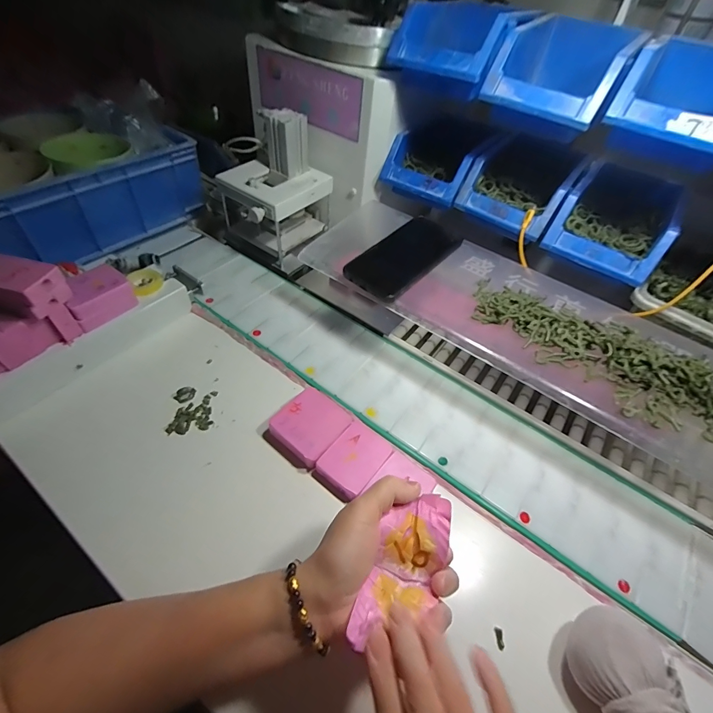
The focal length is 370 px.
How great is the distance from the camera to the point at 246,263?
585 mm

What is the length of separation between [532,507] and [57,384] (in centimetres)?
53.0

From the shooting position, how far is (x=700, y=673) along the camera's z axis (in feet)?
1.002

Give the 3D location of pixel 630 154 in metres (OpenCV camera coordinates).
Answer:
(0.371, -0.273, 0.496)

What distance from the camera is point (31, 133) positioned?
55.8 cm

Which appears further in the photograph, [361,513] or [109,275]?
[109,275]

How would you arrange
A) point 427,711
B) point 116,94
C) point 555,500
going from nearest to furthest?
point 427,711 < point 555,500 < point 116,94

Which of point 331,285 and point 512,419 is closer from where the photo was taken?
point 512,419

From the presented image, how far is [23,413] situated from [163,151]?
0.412 meters

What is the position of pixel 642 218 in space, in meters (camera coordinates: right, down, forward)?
(0.370, -0.178, 0.475)

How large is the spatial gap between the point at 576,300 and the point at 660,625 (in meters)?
0.323

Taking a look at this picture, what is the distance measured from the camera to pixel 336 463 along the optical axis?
1.239 ft

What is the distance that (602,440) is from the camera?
438 millimetres

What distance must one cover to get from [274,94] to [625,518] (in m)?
0.714

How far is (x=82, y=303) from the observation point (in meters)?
0.396

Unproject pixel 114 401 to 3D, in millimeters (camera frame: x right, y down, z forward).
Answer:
(-308, 57, 466)

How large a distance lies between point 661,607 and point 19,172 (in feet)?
2.971

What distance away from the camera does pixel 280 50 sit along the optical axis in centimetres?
53.3

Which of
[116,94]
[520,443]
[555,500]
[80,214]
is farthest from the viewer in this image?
[116,94]

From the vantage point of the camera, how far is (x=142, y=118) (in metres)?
0.568

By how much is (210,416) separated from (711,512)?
1.815 feet

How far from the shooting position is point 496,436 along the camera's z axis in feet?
1.379

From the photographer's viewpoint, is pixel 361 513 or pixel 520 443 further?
pixel 520 443
